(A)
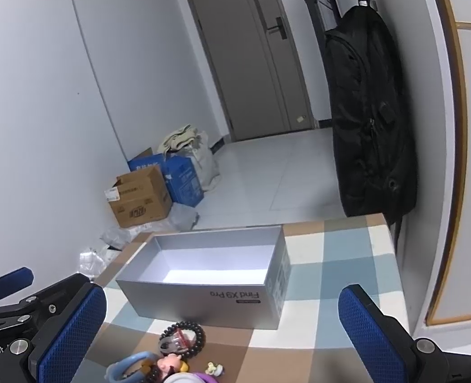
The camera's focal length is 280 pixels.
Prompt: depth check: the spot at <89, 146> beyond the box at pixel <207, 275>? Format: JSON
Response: {"answer": true}

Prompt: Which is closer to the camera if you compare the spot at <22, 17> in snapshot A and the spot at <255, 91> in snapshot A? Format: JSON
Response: {"answer": "spot at <22, 17> in snapshot A"}

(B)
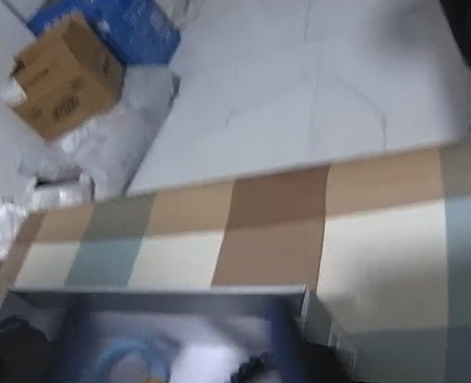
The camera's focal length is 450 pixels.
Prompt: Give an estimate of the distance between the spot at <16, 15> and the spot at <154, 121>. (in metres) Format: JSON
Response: {"answer_m": 0.58}

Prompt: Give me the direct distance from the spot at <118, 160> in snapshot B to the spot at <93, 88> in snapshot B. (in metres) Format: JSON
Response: {"answer_m": 0.20}

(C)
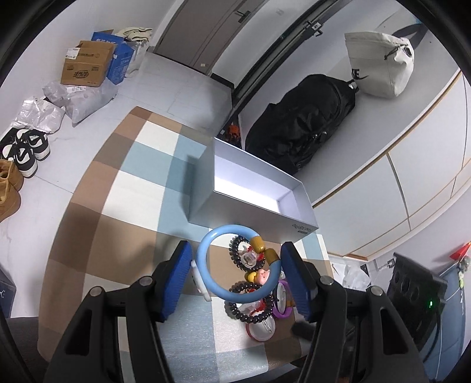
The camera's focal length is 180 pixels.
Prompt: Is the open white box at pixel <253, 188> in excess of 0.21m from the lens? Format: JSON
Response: {"answer": true}

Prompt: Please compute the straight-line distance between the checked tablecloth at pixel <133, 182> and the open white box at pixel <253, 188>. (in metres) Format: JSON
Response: {"answer_m": 0.20}

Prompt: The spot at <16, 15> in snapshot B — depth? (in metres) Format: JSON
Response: {"answer_m": 1.20}

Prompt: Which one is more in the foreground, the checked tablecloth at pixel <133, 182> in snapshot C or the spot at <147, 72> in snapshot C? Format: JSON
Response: {"answer": "checked tablecloth at pixel <133, 182> in snapshot C"}

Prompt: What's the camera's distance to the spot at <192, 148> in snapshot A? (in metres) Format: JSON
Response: {"answer_m": 1.64}

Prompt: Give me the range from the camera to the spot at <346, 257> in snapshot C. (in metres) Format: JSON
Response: {"answer_m": 1.14}

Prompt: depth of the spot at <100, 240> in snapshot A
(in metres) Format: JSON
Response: {"answer_m": 1.24}

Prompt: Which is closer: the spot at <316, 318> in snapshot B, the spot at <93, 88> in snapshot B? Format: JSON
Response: {"answer": "spot at <316, 318> in snapshot B"}

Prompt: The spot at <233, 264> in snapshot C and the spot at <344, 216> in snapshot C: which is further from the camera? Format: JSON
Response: {"answer": "spot at <344, 216> in snapshot C"}

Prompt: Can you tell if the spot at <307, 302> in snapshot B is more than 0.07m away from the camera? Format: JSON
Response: {"answer": true}

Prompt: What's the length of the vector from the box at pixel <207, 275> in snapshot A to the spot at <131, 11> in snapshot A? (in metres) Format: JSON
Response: {"answer_m": 1.98}

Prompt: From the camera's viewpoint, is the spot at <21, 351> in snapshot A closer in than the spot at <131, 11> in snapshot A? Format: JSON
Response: {"answer": true}

